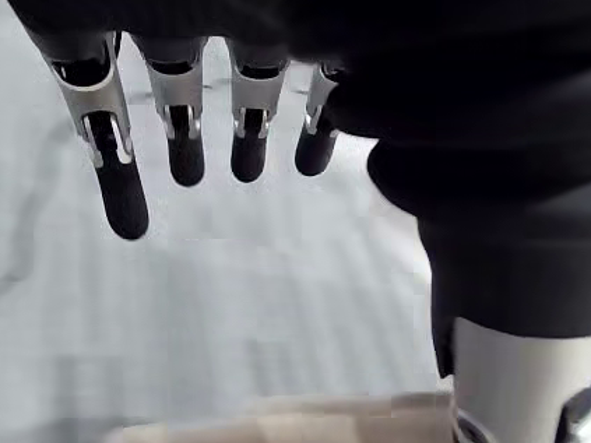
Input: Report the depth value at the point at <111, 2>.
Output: 7.6cm
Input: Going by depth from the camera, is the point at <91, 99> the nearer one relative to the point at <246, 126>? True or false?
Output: True
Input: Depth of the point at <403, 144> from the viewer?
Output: 6.2cm
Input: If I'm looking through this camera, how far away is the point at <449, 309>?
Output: 7.8cm
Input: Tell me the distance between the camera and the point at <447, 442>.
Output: 21.8cm
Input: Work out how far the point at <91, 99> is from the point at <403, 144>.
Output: 9.8cm
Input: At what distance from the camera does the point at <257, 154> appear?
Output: 19.8cm
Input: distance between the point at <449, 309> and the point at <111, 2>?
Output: 8.3cm
